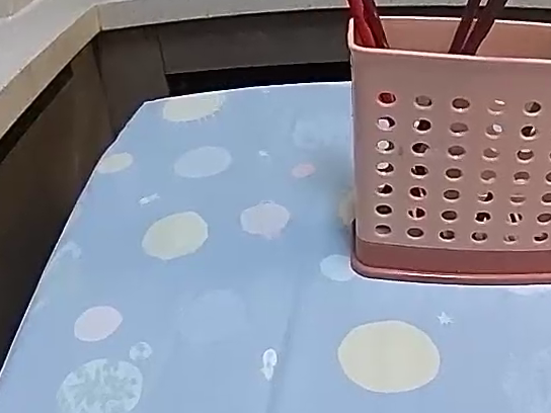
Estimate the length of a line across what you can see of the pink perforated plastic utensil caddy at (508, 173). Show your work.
True size ≈ 15.8 cm
Edges: (508, 22), (508, 282)
Size in pixels = 282 - 22 = 260 px
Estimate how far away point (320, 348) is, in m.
0.340
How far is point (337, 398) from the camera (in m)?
0.314
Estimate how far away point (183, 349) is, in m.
0.340
